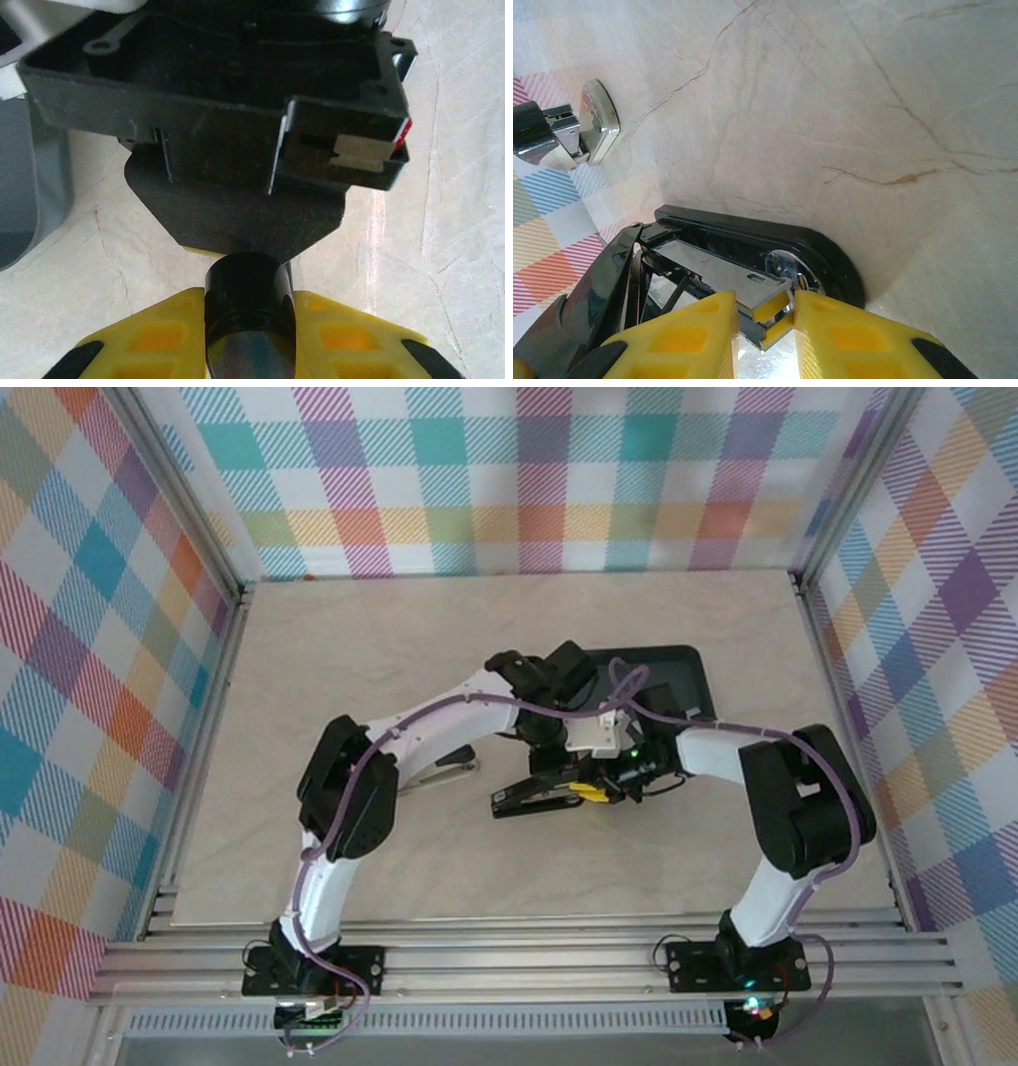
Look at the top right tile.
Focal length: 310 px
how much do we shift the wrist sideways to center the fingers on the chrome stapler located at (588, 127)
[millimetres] 135 millimetres to the left
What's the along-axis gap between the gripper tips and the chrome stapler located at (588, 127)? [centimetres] Approx. 16.4 centimetres
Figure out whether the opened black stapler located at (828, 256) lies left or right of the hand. Right
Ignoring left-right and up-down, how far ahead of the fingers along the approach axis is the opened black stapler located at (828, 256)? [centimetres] Approx. 0.6 centimetres
